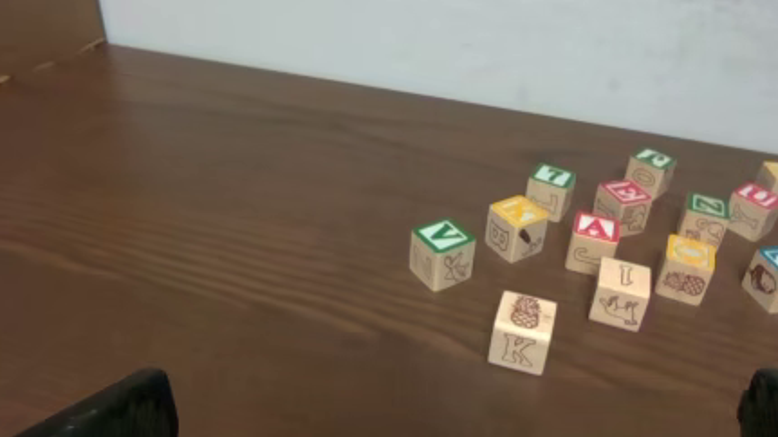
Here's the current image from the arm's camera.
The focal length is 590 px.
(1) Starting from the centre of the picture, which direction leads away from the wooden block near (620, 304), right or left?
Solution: left
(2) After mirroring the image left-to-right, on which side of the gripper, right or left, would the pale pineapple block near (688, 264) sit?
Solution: left
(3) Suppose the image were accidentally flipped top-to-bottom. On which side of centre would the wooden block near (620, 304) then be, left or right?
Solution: right
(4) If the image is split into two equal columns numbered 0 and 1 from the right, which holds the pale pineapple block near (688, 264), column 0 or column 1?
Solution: column 0
